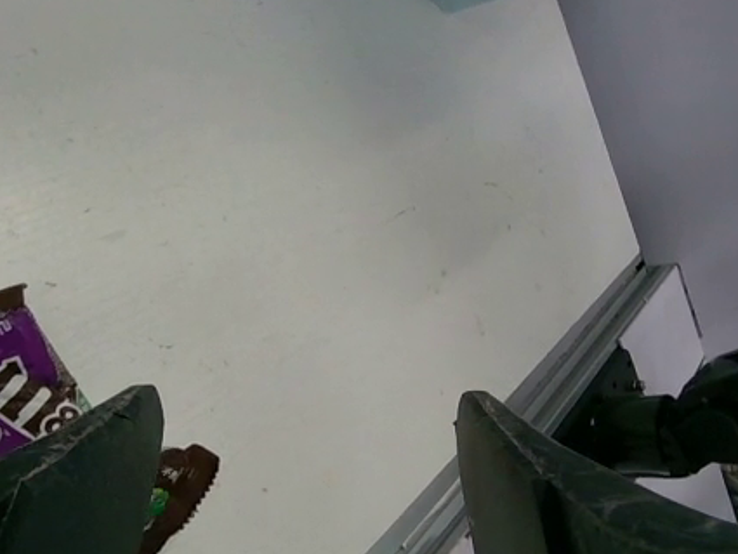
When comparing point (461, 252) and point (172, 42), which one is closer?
point (172, 42)

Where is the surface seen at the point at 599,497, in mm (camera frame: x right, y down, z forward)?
(29, 28, 85)

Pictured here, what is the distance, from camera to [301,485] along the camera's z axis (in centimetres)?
34.4

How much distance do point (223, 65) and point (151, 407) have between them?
26.2 centimetres

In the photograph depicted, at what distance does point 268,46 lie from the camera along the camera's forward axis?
1.270 feet

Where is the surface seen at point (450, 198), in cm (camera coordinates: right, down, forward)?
(5.7, -5.4, 49.1)

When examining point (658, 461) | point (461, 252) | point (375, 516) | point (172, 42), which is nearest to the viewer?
point (172, 42)

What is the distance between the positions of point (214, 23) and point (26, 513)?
326mm

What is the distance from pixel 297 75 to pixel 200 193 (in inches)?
4.25

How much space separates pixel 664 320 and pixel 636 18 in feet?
1.011

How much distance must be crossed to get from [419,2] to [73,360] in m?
0.366

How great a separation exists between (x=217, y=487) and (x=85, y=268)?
11.6 cm

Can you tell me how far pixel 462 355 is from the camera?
18.43 inches

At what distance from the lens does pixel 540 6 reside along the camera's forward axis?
0.656 m

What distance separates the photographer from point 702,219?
2.459ft

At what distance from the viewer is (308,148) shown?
1.298ft

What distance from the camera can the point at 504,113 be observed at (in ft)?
1.864

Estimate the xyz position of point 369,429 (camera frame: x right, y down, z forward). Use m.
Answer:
(0.000, 0.088, 0.388)

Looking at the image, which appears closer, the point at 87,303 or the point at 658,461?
the point at 87,303

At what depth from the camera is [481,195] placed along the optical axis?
20.53 inches

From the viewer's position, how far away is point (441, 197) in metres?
0.484

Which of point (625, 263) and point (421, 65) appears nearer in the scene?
point (421, 65)

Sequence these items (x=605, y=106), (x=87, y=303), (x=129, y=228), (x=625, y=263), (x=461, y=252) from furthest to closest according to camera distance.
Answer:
(x=605, y=106) → (x=625, y=263) → (x=461, y=252) → (x=129, y=228) → (x=87, y=303)
